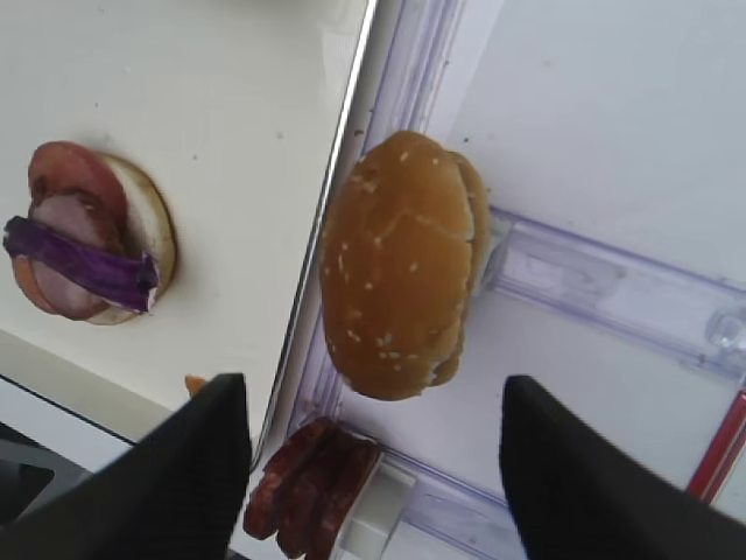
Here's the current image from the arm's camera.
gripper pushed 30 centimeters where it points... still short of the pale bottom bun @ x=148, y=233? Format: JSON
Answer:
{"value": false}
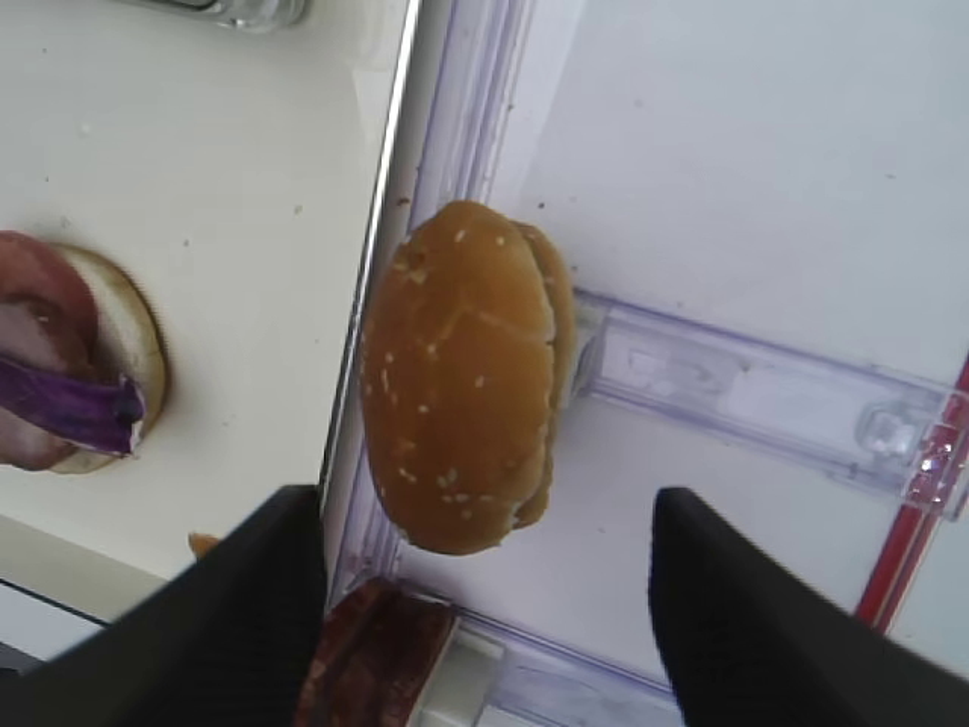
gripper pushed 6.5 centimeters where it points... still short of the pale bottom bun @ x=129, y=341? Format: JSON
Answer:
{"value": true}
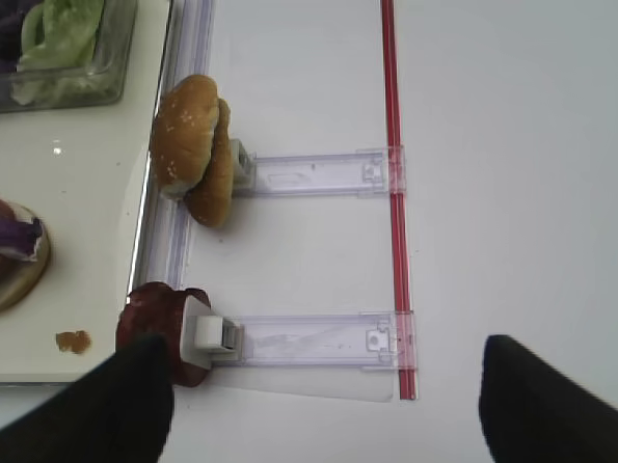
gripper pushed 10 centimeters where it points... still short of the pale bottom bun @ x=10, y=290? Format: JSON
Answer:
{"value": true}
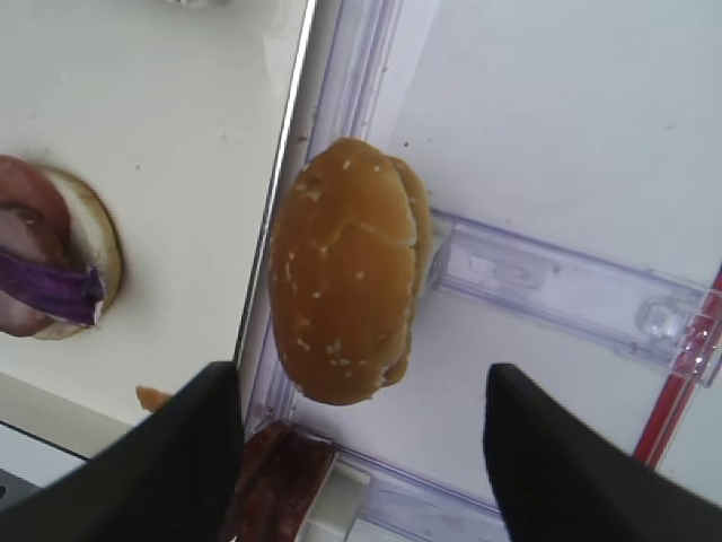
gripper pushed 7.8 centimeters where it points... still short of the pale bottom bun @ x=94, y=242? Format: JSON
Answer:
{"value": true}
